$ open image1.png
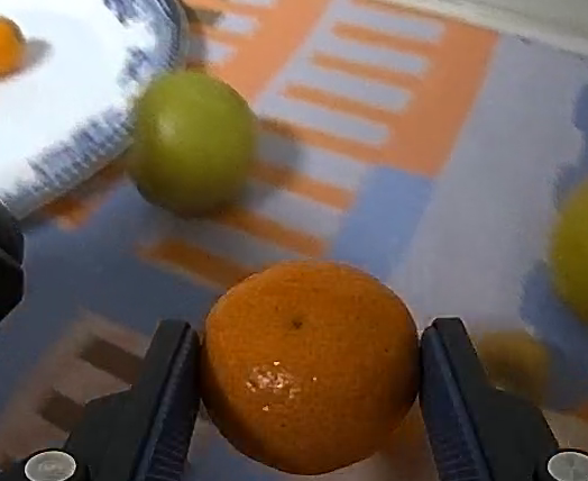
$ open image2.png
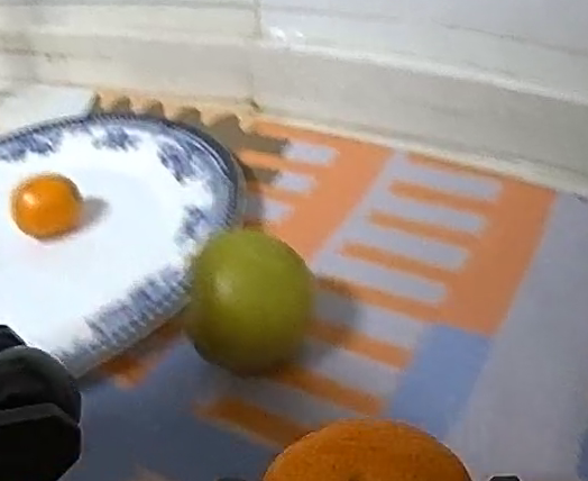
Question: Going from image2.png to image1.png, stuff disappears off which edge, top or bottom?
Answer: top

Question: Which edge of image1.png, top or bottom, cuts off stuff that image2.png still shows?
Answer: top

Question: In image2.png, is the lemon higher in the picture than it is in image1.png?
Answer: no

